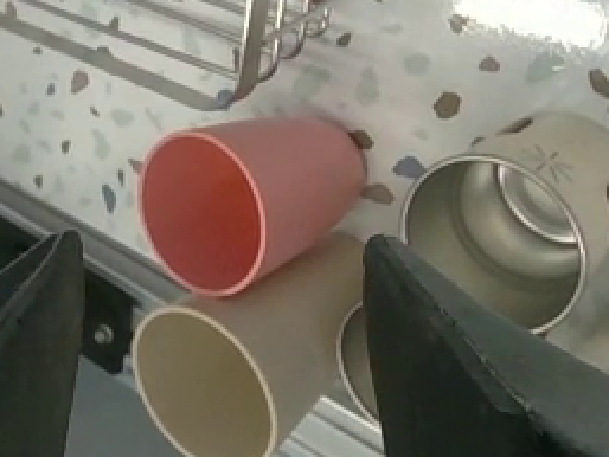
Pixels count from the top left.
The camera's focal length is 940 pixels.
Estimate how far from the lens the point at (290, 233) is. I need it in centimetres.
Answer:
43
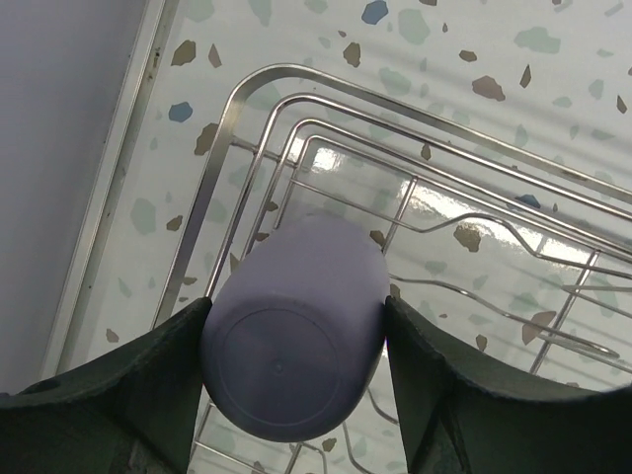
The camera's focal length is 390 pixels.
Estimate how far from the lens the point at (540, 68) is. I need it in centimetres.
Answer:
22
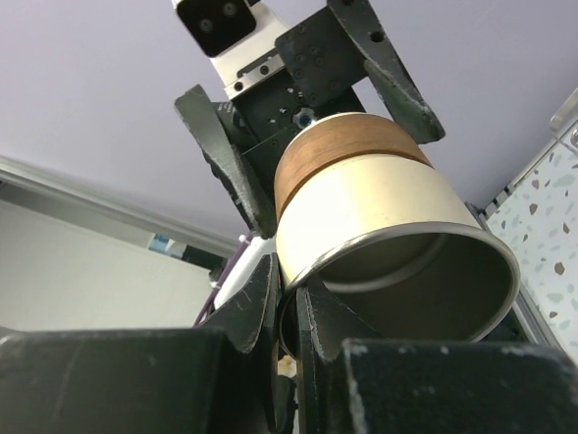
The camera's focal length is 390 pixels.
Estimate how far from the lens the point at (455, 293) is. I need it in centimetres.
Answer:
15
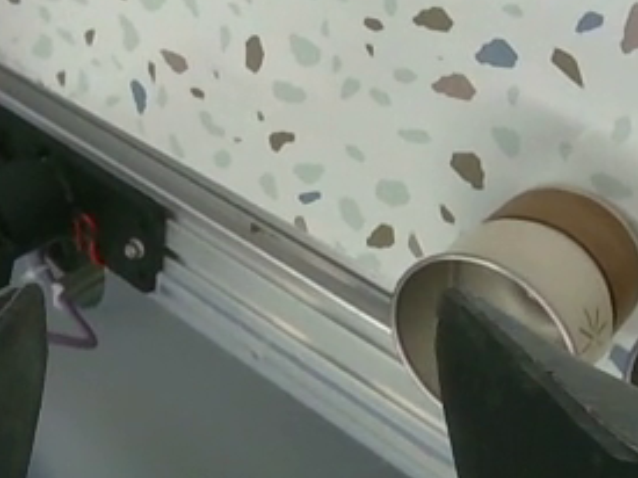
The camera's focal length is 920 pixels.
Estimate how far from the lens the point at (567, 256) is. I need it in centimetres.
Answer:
35
